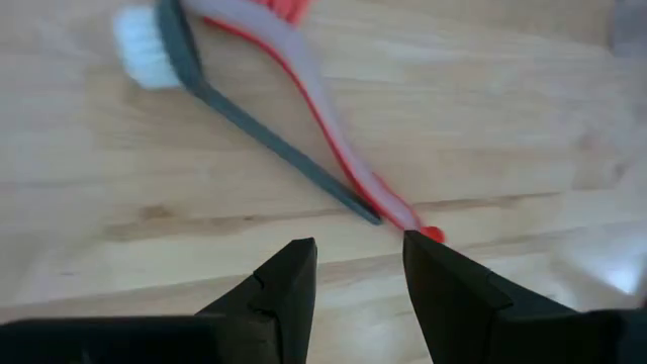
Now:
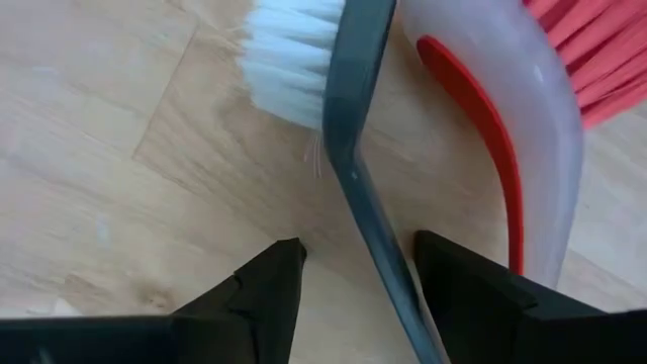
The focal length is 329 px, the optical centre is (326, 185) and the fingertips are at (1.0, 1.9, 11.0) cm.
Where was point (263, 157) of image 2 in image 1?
[163, 112]
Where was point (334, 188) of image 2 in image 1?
[208, 110]
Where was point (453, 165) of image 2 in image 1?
[258, 66]
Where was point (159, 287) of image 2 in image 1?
[154, 206]
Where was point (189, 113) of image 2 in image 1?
[110, 109]
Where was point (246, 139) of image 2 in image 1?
[150, 107]
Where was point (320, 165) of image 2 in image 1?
[193, 102]
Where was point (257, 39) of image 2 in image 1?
[127, 47]
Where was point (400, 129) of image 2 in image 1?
[222, 61]
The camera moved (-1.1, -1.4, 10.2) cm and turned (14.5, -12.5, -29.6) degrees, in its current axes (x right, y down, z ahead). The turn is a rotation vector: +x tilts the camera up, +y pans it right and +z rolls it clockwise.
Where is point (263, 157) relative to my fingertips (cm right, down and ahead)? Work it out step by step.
Same point in image 1: (163, 112)
Lens distortion: small, but the shift is too small to rely on once the turn is undone
Depth ≈ 10.2 cm
Right of the camera = (x − centre x) × depth / focal length = (263 − 326) × 10.2 / 329 = -2.0 cm
Down from the camera = (y − centre y) × depth / focal length = (157 − 185) × 10.2 / 329 = -0.9 cm
Offset = (right, down, depth) − fingertips = (-2.0, -0.9, 10.2) − (1.0, 1.9, 11.0) = (-3.0, -2.8, -0.8) cm
If I closed now, would that point be between the fingertips? no
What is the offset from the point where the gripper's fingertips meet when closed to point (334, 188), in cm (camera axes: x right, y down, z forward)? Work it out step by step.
Same point in image 1: (208, 110)
Lens distortion: small
Without the rotation = (208, 110) rotated by (-14.5, 12.5, 29.6) degrees = (312, 166)
Disparity in x = 312 − 334 = -22 px
Pixels from centre = 312 − 326 = -14 px
Depth = (focal length × move right − pixels from centre × move ahead) / disparity = (329 × (-1.1) − (-14) × 10.2) / (-22) = (-361.9 − (-142.8)) / (-22) = -219.1 / (-22) = 10.0 cm
Right of the camera = (x − centre x) × depth / focal length = (334 − 326) × 10.0 / 329 = 0.2 cm
Down from the camera = (y − centre y) × depth / focal length = (188 − 185) × 10.0 / 329 = 0.1 cm
Offset = (right, down, depth) − fingertips = (0.2, 0.1, 10.0) − (1.0, 1.9, 11.0) = (-0.8, -1.8, -1.0) cm
If I closed now, would that point be between the fingertips? no
